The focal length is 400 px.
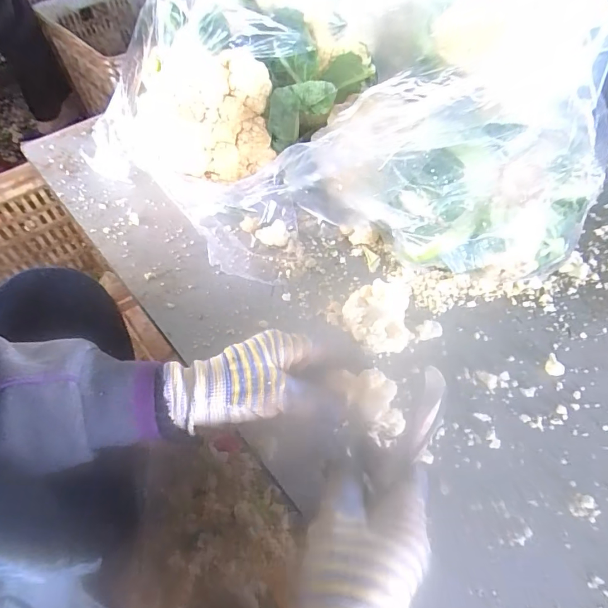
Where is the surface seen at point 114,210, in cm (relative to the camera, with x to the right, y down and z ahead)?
(-24.5, -12.1, 50.9)

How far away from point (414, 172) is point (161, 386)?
0.274 meters

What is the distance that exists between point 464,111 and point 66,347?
349 millimetres

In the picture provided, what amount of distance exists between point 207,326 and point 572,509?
335 millimetres

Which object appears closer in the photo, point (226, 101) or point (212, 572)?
point (226, 101)

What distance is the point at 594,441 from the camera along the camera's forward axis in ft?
1.081

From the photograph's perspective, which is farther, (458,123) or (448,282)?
(448,282)

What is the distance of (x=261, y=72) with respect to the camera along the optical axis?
0.442 metres

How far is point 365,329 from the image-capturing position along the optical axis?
0.357 m

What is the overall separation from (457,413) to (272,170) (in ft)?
0.980

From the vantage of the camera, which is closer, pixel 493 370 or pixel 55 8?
pixel 493 370

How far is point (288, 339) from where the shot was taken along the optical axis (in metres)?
0.301

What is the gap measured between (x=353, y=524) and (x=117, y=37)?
1560mm

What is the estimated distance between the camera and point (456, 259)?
0.362 m

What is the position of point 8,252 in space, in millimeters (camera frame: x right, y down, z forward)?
(-523, -91, 694)

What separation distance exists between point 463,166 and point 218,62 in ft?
0.922

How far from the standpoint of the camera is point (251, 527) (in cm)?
52.3

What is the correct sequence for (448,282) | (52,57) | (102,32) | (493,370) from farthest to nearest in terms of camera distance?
(102,32)
(52,57)
(448,282)
(493,370)

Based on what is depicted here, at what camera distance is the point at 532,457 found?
32.3 centimetres

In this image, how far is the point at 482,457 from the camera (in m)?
0.324

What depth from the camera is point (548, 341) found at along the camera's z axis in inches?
15.15

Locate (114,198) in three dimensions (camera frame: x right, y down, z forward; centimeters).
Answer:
(-25.3, -14.0, 52.5)

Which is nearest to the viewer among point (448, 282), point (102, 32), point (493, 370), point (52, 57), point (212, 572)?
point (493, 370)
